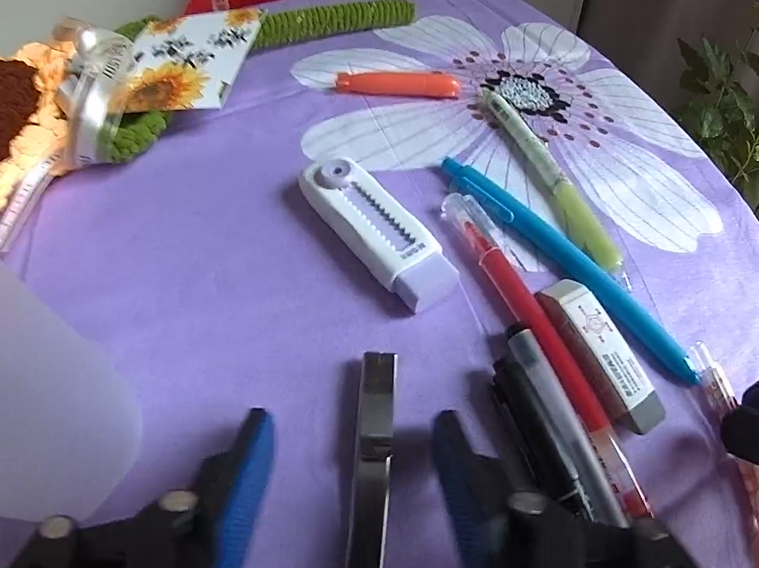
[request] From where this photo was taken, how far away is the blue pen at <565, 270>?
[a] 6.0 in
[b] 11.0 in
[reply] a
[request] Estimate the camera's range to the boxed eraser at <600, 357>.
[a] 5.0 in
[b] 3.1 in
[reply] a
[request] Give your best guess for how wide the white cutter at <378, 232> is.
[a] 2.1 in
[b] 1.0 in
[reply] b
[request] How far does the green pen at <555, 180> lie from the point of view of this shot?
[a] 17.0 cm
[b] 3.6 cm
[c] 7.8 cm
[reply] a
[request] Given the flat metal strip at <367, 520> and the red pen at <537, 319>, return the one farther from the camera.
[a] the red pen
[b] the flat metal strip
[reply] a
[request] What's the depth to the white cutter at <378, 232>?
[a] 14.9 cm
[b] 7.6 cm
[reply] a
